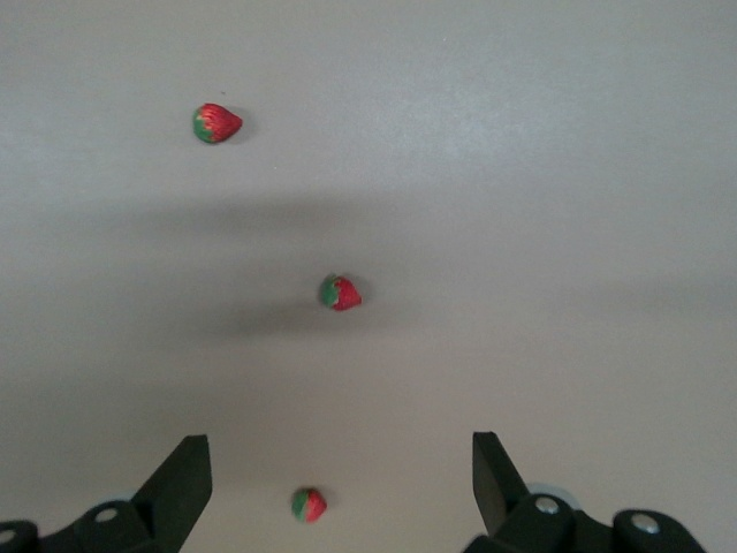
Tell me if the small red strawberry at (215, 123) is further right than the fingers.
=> No
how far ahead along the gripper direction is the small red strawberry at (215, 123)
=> 21.7 centimeters
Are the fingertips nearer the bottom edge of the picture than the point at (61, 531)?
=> No
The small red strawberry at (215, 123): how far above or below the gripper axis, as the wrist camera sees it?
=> Up: 16.1 centimeters
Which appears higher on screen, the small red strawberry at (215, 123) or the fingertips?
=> The small red strawberry at (215, 123)
